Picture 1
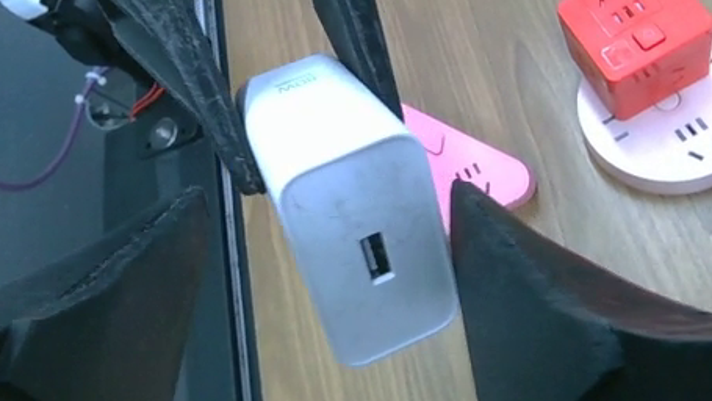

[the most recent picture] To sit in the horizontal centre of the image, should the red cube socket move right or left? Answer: left
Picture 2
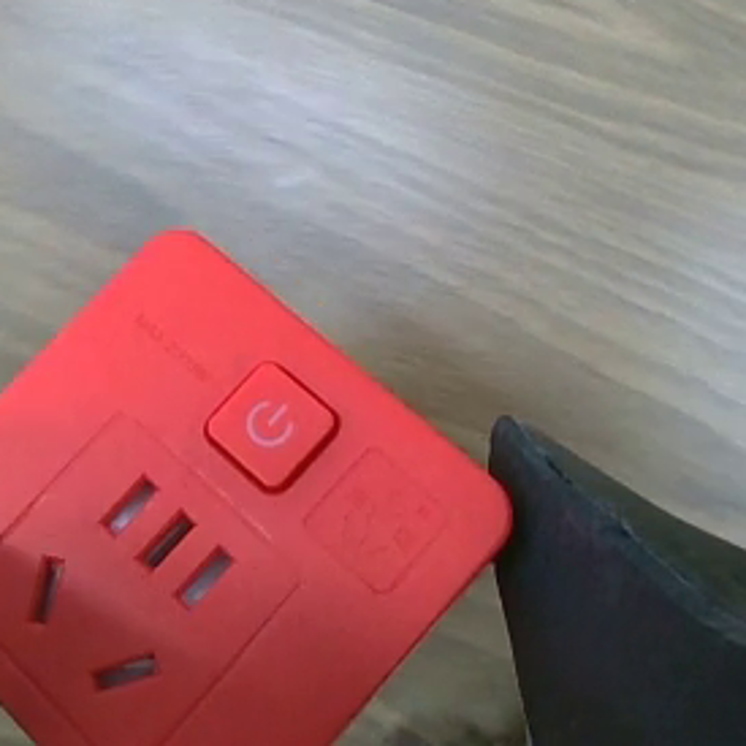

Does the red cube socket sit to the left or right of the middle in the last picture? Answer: left
